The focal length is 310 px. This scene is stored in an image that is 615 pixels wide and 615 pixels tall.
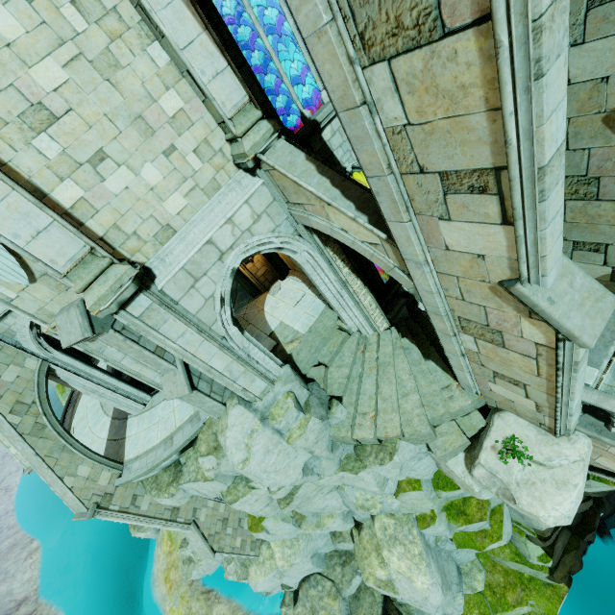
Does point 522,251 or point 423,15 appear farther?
point 522,251

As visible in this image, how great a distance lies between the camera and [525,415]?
806 cm

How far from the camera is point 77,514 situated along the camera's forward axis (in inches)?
438

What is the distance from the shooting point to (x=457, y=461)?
29.7 feet

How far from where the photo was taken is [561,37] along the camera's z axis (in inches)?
98.7

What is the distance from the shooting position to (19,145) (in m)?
4.80

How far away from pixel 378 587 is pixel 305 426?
10562 mm

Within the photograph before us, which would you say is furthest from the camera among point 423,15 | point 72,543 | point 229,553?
point 72,543

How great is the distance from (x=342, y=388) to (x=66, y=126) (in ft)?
29.1

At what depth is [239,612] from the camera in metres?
20.7

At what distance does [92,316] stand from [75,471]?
857cm

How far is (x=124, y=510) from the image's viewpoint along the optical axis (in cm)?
1196

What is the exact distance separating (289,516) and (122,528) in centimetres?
3086

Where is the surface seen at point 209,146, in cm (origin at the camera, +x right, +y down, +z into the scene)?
(-204, -337, 644)

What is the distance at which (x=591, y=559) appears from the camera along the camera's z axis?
1490 cm

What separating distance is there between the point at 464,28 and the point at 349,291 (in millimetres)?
7232

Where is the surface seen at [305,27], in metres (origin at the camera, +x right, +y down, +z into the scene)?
(-0.03, -3.02, 3.32)

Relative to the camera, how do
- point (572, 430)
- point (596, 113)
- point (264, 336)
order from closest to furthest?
point (596, 113) → point (572, 430) → point (264, 336)

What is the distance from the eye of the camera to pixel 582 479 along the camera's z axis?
7062 millimetres

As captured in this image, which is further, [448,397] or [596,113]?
[448,397]

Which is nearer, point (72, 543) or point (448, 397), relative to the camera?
point (448, 397)

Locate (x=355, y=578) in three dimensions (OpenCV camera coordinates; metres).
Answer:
(2.33, 13.32, 15.09)

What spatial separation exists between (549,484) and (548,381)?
321 centimetres
